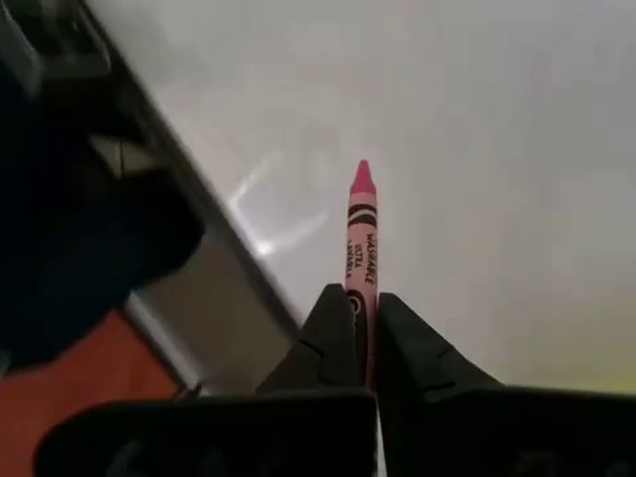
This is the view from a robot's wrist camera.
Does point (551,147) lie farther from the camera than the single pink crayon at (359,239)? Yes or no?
Yes
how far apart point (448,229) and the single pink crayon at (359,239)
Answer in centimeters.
Close to 7 centimeters.
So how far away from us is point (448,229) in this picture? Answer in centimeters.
About 17 centimeters from the camera.
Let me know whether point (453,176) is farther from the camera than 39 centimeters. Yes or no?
No
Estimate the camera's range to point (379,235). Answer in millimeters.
Its depth is about 182 millimeters.
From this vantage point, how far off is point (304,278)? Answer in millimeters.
Its depth is about 206 millimeters.
